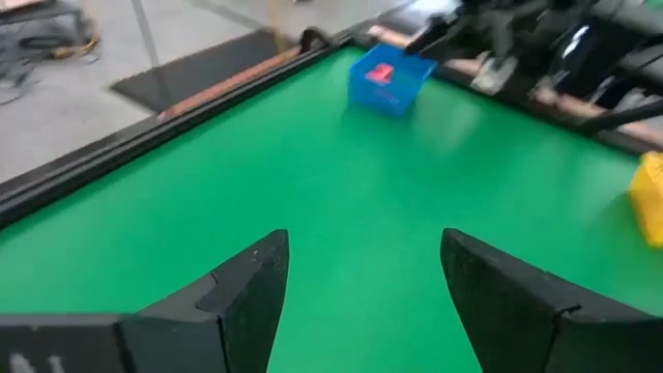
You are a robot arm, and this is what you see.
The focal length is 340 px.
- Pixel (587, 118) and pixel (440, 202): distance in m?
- about 0.40 m
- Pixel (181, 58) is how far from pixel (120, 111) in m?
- about 0.68 m
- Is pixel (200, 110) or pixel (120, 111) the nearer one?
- pixel (200, 110)
